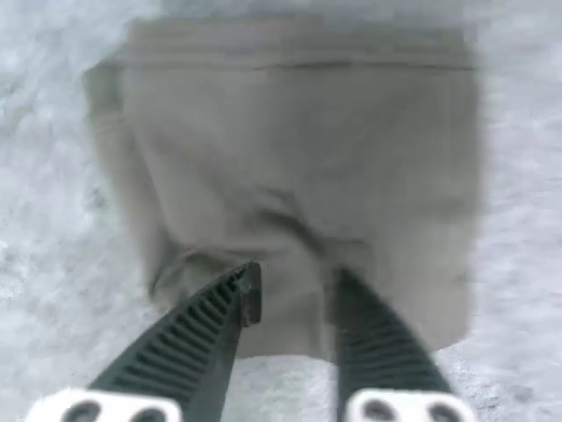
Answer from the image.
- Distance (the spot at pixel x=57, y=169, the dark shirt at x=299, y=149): 11.8 cm
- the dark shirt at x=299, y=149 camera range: 19.6 cm
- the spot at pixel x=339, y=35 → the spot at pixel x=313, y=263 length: 11.3 cm
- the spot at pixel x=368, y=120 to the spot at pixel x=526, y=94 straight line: 7.8 cm
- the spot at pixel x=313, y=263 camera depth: 21.3 cm
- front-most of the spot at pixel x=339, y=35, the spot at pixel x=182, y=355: the spot at pixel x=182, y=355
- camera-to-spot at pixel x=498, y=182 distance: 20.4 cm
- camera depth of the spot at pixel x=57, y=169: 19.4 cm
